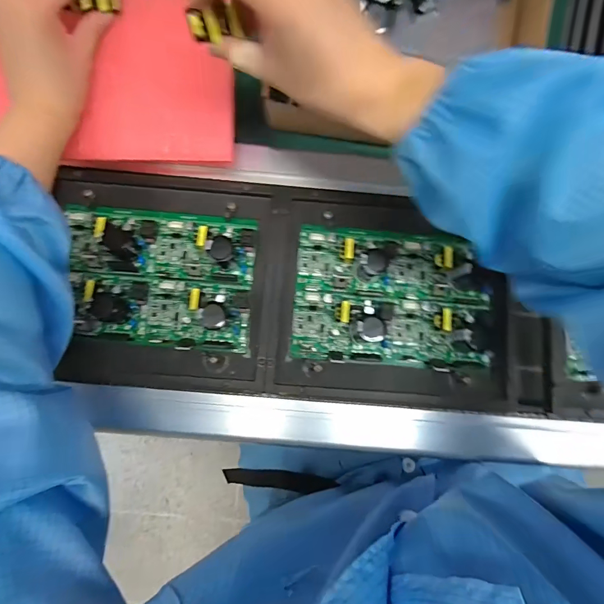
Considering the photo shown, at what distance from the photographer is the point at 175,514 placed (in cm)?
106.0

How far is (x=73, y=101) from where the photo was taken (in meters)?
0.356

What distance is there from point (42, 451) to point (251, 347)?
210mm

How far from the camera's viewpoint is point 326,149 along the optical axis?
0.427 m

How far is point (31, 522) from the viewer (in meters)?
0.209

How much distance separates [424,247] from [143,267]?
317 mm

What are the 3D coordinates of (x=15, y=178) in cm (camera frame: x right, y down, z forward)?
(-22.6, -9.7, 29.4)

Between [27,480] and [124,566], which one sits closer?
[27,480]

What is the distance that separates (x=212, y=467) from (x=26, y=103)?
3.335 ft

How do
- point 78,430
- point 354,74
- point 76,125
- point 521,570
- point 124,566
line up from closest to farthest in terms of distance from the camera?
point 521,570 → point 354,74 → point 78,430 → point 76,125 → point 124,566

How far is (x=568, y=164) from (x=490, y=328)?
232 mm

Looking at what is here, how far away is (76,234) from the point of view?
0.421 m

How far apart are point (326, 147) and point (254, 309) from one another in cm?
20.2

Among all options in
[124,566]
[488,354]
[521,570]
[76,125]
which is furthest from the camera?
[124,566]

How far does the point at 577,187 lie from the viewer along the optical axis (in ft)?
0.716

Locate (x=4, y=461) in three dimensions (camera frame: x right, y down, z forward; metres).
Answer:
(-0.164, 0.088, 0.205)

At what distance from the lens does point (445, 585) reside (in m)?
0.178

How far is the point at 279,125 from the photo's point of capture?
41.8 centimetres

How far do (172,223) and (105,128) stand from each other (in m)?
0.112

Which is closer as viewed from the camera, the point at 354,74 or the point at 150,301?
the point at 354,74

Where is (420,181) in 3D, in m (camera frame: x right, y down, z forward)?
(0.080, -0.082, 0.254)

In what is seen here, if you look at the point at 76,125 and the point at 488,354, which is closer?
the point at 76,125

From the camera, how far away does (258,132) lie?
423 millimetres
